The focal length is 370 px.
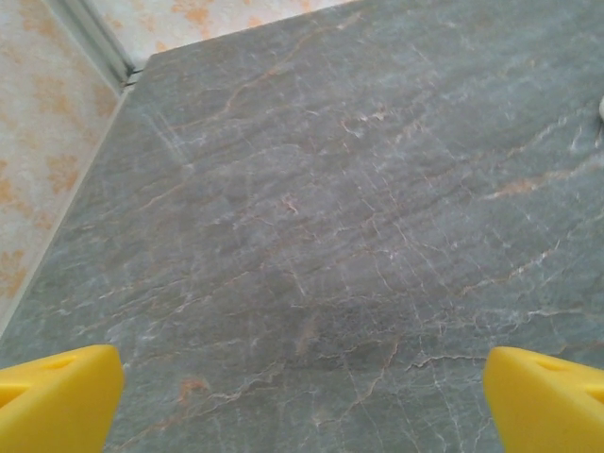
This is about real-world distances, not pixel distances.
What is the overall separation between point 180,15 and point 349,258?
43.8cm

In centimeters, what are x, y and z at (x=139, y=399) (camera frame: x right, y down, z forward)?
(-9.7, 10.6, 22.6)

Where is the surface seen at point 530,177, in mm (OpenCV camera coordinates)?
(150, -32, 237)

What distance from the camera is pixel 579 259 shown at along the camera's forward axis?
20.0 centimetres

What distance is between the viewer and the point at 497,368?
0.087 m

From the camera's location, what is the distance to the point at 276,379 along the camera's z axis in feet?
0.688

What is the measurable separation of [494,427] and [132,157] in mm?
373

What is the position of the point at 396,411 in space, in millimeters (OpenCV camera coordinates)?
(50, 92, 184)

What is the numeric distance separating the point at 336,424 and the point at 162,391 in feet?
0.356

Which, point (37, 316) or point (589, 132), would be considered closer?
point (589, 132)

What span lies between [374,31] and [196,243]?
288 mm

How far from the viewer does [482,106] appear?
28.4cm

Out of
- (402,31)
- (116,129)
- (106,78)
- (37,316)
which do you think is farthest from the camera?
(106,78)

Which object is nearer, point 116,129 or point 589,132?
point 589,132

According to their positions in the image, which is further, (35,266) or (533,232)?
(35,266)

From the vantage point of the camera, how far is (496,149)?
0.257 metres

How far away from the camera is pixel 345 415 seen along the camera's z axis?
0.189 m

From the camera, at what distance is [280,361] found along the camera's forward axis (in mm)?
215

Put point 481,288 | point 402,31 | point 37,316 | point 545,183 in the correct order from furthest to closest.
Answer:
point 402,31
point 37,316
point 545,183
point 481,288

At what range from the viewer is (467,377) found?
18.4 cm

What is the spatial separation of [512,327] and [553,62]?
22.5 cm

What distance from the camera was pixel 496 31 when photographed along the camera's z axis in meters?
0.331

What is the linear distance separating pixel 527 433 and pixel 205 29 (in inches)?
21.99
